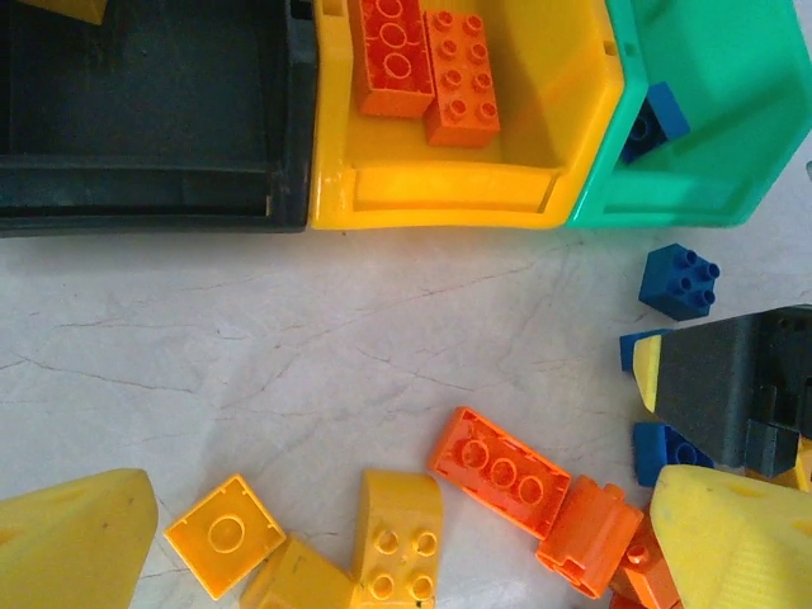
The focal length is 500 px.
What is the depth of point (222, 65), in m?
0.23
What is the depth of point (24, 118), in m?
0.20
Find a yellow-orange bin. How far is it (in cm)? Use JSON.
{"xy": [378, 176], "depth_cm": 19.2}
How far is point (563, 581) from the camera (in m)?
0.23
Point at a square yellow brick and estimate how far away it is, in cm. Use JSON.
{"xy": [223, 538], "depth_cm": 18.2}
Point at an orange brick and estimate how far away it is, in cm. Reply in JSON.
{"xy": [596, 525], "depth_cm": 21.4}
